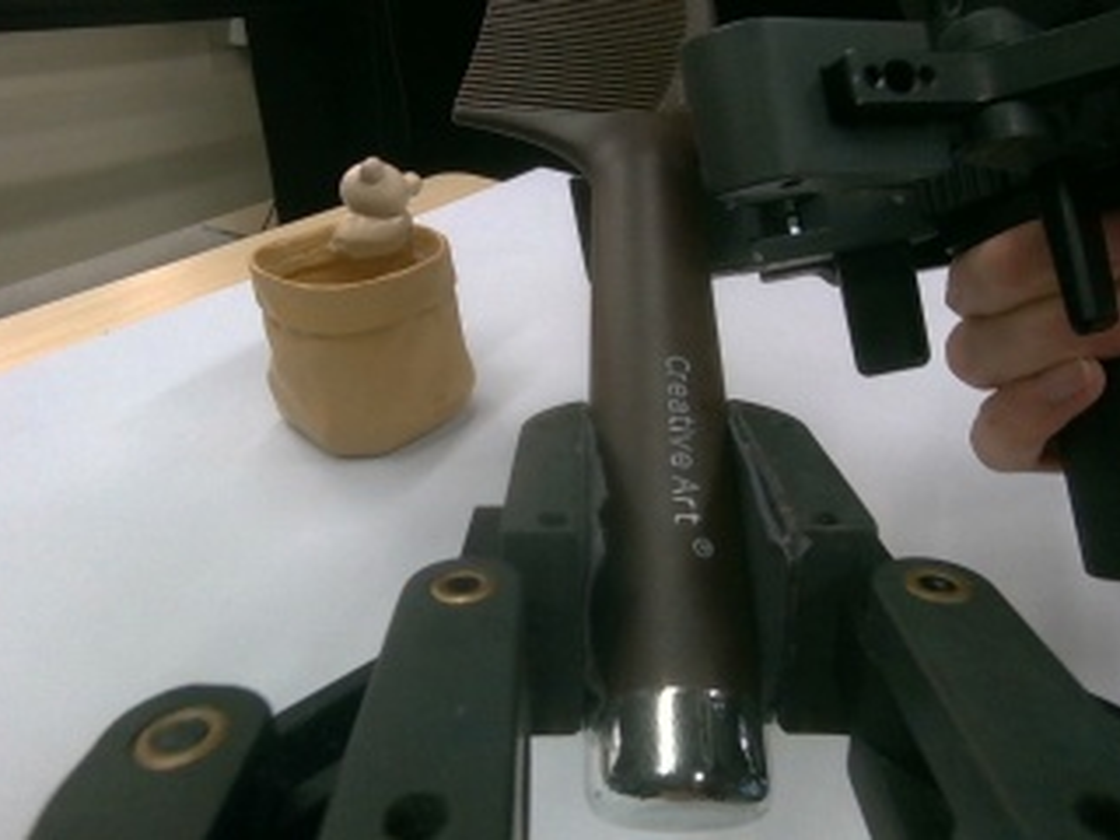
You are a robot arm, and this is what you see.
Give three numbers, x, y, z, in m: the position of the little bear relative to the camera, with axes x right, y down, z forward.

(-0.084, -0.090, 0.306)

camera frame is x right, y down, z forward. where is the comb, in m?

(0.007, -0.008, 0.087)

